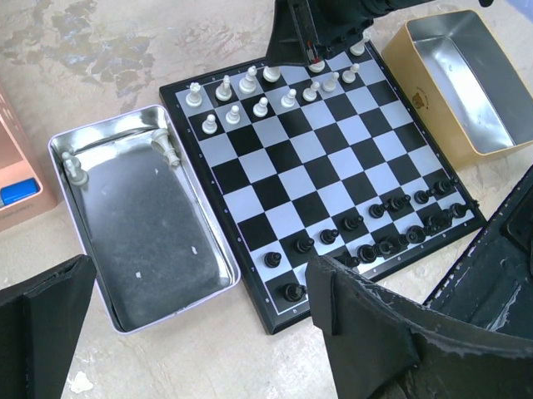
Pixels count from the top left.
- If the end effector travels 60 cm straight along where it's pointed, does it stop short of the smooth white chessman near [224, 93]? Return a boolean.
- False
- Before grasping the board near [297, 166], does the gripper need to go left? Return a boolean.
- False
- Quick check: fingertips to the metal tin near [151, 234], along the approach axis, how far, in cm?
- 13 cm
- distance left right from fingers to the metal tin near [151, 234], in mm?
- Left by 64 mm
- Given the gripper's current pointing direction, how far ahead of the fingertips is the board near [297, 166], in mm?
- 208 mm
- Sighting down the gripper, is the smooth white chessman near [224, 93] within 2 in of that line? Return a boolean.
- False
